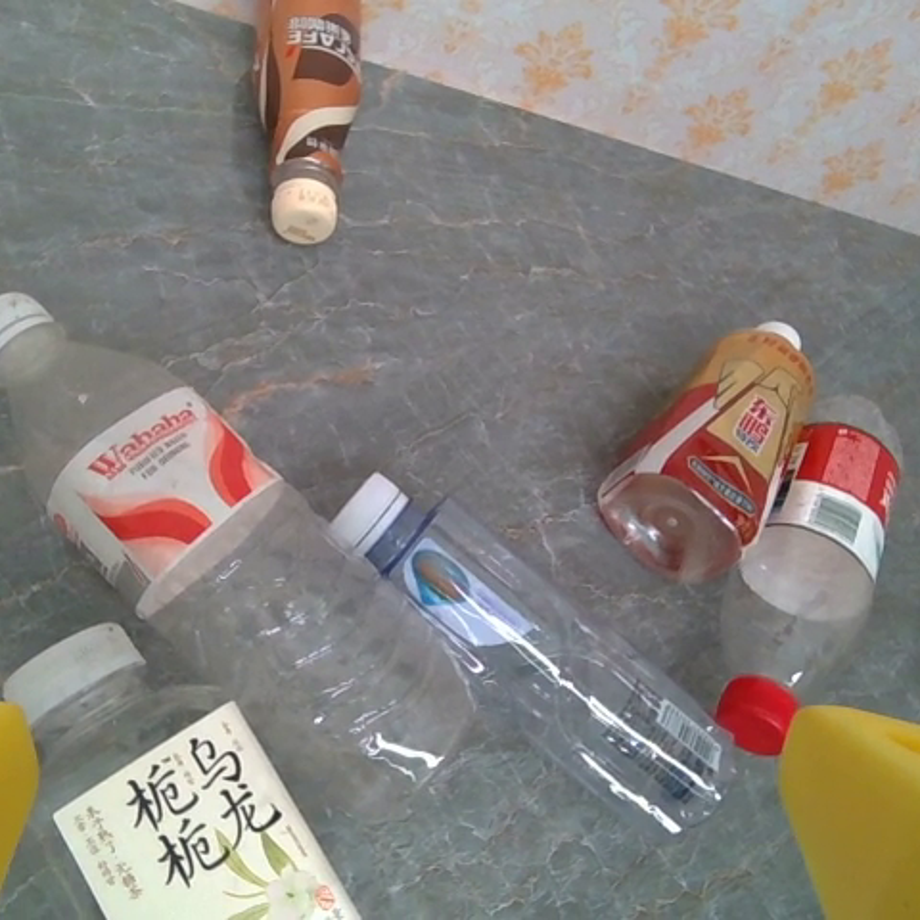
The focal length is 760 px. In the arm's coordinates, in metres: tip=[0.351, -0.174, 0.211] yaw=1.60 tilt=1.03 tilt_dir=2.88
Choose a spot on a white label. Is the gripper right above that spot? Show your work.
White label: pixel (196, 832)
Spot straight below the gripper: (193, 824)
Offset right in the image ≈ 0.001 m
Offset up in the image ≈ -0.002 m
Image right, in the arm's axes = (cos(yaw), sin(yaw)) = (cos(1.60), sin(1.60)) = (-0.029, 1.000)
Image up, in the arm's axes = (-sin(yaw), cos(yaw)) = (-1.000, -0.029)
Move = offset right × image right + offset up × image up = 0.001 × (-0.029, 1.000) + (-0.002) × (-1.000, -0.029) = (0.002, 0.001) m
Target = tip + move = (0.351, -0.174) + (0.002, 0.001) = (0.353, -0.173) m
Distance to move = √(0.002² + 0.001²) = 0.002 m
Lined up (within 0.02 m)? 0.002 < 0.02, so yes
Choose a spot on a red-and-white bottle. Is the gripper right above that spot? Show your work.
Red-and-white bottle: pixel (800, 593)
Spot straight below the gripper: (193, 824)
Offset right in the image ≈ 0.267 m
Offset up in the image ≈ 0.103 m
Image right, in the arm's axes = (cos(yaw), sin(yaw)) = (cos(1.60), sin(1.60)) = (-0.029, 1.000)
Image up, in the arm's axes = (-sin(yaw), cos(yaw)) = (-1.000, -0.029)
Move = offset right × image right + offset up × image up = 0.267 × (-0.029, 1.000) + 0.103 × (-1.000, -0.029) = (-0.111, 0.264) m
Target = tip + move = (0.351, -0.174) + (-0.111, 0.264) = (0.240, 0.090) m
Distance to move = √((-0.111)² + 0.264²) = 0.286 m
Lined up (within 0.02 m)? 0.286 ≥ 0.02, so no
